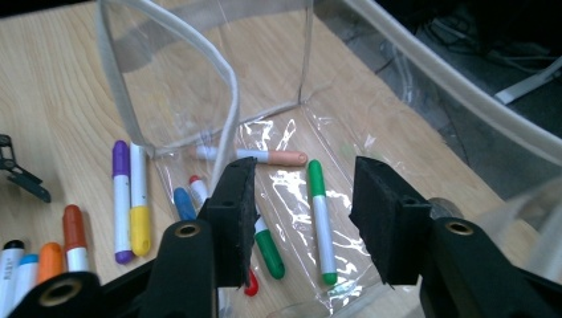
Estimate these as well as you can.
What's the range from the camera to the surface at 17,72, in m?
0.368 metres.
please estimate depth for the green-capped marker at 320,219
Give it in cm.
29.9 centimetres.
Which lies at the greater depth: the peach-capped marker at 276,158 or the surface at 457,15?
The surface at 457,15.
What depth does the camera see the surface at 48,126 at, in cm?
33.4 centimetres.
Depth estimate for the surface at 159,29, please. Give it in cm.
20.5 centimetres.
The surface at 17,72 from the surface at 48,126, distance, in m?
0.105 metres.
